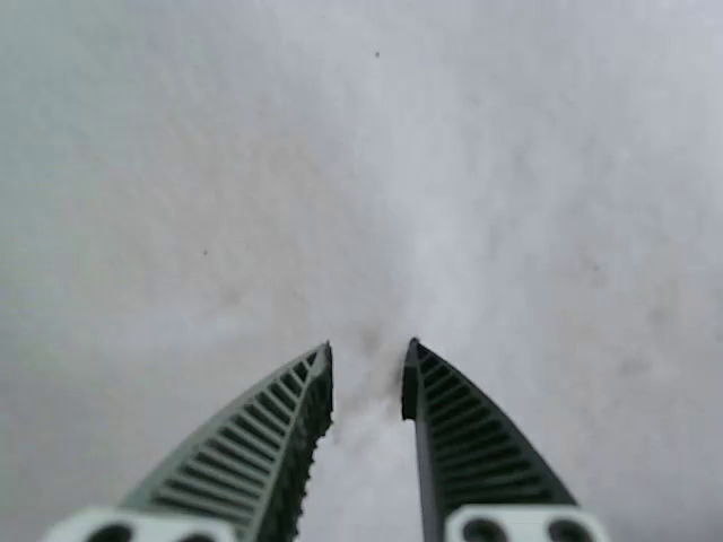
| the spot at (63, 481)-the spot at (75, 137) closer to camera | The spot at (75, 137). |
| the spot at (521, 293) depth | 12.2 cm. |
| the spot at (418, 122) distance from lens | 11.5 cm. |
| the spot at (381, 195) distance to camera | 11.9 cm. |
| the spot at (704, 505) depth value | 13.5 cm. |
